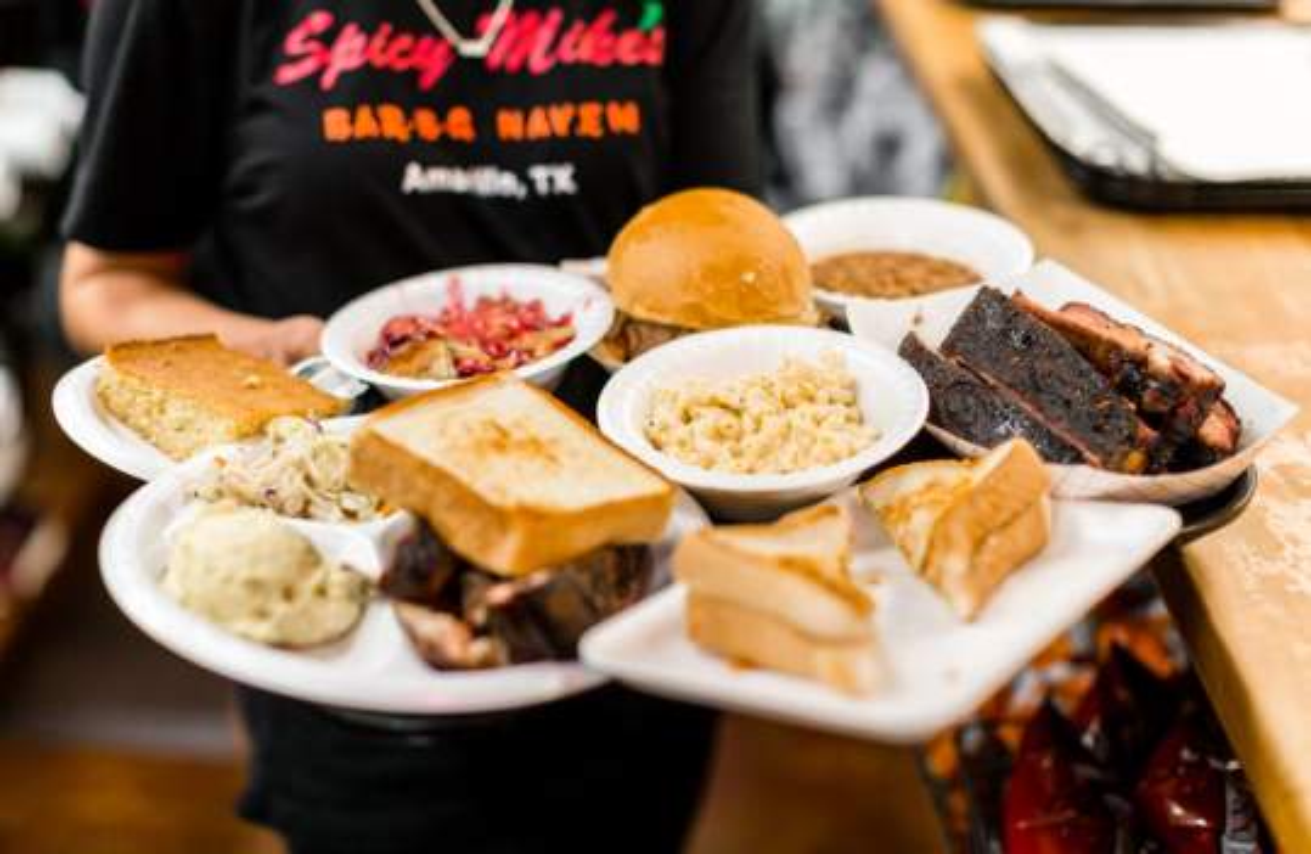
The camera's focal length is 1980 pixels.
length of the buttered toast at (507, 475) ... 127mm
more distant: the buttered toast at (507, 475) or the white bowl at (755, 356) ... the white bowl
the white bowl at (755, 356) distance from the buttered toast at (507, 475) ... 173mm
